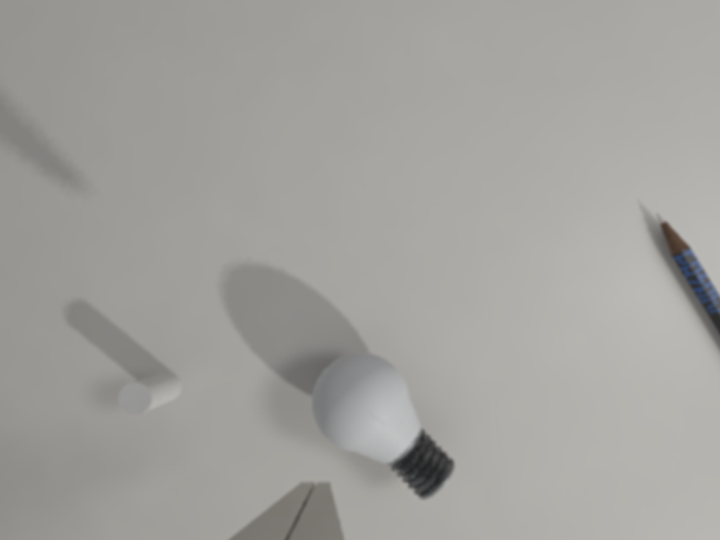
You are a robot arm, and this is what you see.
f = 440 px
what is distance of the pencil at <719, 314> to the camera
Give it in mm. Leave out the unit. 219
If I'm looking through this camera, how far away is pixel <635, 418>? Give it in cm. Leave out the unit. 22.7
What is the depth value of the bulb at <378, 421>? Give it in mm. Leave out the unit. 192
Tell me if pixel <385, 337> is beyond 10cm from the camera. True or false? True.
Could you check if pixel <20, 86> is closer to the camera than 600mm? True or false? True.
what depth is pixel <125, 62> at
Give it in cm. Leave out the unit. 26.2
